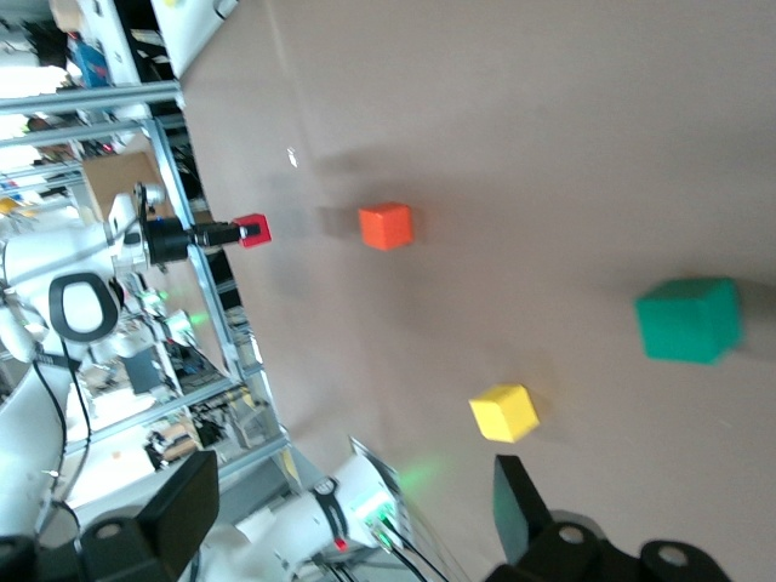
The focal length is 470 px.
[request] How much left-right adjustment before the fingers are lined up with the green cube? A rough figure will do.
[reply] Right by 0.22 meters
[request] What's the z-distance of the green cube from the camera? A rough figure will do.
[reply] About 0.32 meters
[request] From the camera's perspective on the wrist, up or down to point at the green cube?
[reply] Up
